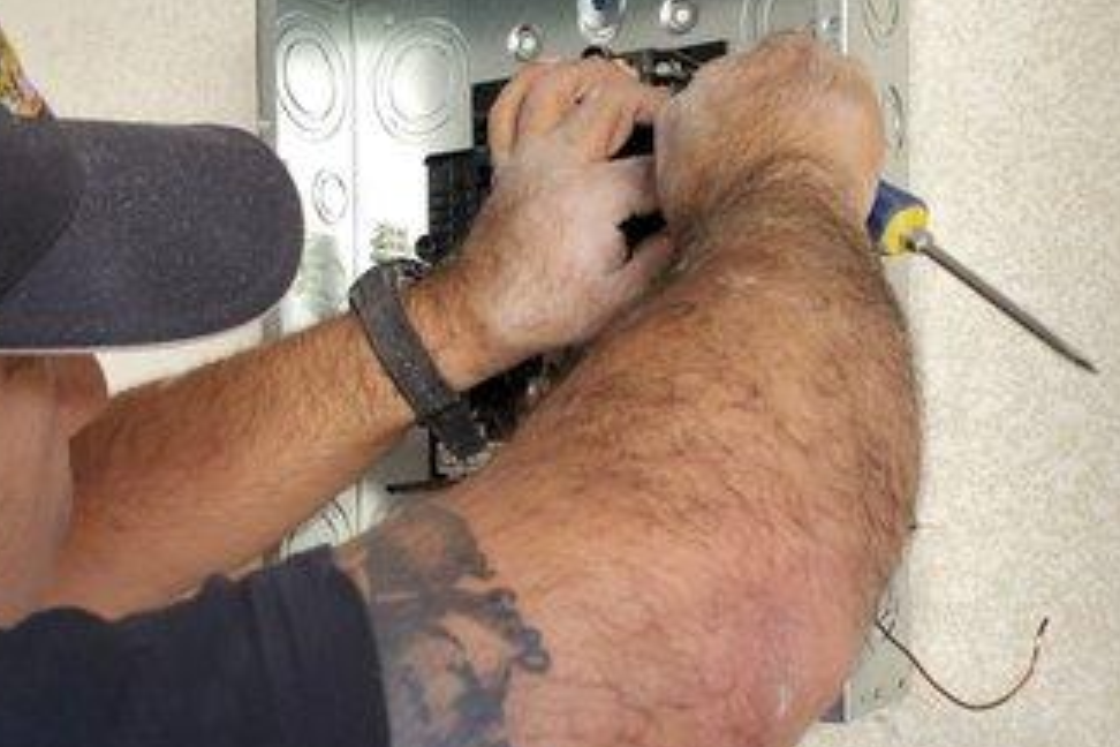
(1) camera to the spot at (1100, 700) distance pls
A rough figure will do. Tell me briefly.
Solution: Looks like 82 centimetres.
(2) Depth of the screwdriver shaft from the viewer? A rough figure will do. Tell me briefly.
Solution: It's 69 centimetres away.
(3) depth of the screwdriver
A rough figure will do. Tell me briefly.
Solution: Approximately 69 centimetres.
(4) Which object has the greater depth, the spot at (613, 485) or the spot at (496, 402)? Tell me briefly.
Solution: The spot at (496, 402) is deeper.
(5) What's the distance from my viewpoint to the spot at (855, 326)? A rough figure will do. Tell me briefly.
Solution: The camera is 58 centimetres from the spot at (855, 326).
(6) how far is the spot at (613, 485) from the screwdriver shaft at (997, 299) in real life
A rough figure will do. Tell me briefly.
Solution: My estimate is 24 centimetres.
